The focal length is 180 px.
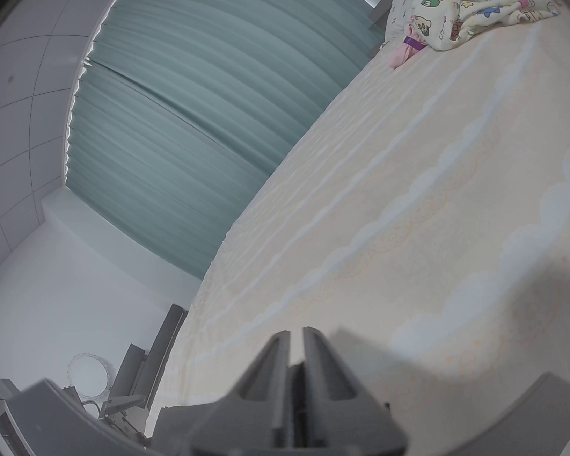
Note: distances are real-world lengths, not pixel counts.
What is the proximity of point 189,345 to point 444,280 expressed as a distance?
1.721 feet

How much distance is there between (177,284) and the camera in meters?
2.006

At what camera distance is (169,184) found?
5.216ft

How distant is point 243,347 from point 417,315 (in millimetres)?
172

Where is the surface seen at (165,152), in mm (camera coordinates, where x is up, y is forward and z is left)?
(696, 1425, 1101)

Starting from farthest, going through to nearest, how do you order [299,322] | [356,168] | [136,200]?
1. [136,200]
2. [356,168]
3. [299,322]

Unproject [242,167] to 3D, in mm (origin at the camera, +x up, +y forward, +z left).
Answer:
(516, 1504, 368)

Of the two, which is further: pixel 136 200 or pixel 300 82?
pixel 136 200

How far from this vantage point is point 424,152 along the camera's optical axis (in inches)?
4.35

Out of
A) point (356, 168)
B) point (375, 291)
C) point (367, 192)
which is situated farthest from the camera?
point (356, 168)

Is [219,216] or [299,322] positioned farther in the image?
[219,216]

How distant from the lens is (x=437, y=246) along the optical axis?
0.071 metres

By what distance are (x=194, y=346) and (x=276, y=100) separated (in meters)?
1.508

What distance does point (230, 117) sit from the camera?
4.193 ft

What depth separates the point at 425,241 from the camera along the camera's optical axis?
7.8 centimetres

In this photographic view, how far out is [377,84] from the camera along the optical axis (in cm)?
33.9

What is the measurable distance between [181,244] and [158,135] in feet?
3.955

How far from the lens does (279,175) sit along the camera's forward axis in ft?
2.488

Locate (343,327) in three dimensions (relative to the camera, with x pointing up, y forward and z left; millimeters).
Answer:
(-56, 91, -33)

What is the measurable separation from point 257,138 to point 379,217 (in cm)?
146.7

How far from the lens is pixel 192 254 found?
204.7 cm

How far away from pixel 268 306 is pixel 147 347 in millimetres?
2252

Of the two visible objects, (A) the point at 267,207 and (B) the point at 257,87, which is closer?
(A) the point at 267,207
